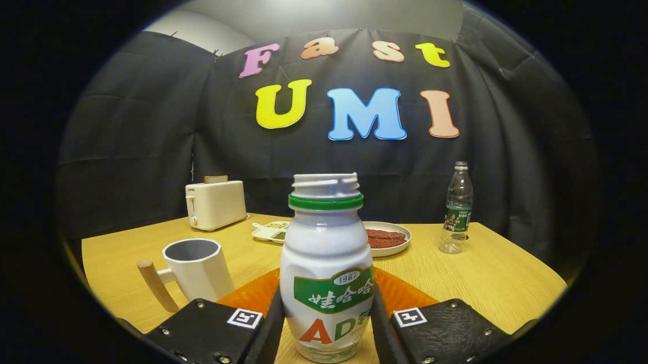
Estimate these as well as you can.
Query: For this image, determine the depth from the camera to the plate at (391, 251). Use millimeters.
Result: 327mm.
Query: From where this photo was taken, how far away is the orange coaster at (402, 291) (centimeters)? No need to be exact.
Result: Its depth is about 9cm.
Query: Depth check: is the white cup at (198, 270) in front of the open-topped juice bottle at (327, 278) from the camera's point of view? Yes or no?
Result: No
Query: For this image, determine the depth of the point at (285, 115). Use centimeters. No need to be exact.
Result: Estimated at 87cm.
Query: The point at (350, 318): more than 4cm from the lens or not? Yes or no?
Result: Yes
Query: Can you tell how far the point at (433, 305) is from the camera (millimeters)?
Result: 60mm or so.
